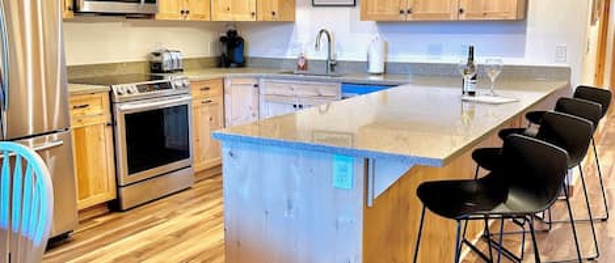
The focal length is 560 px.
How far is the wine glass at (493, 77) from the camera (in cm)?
314.5
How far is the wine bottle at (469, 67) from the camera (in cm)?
305.6
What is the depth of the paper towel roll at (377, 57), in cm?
473.0
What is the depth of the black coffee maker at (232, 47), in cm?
540.2
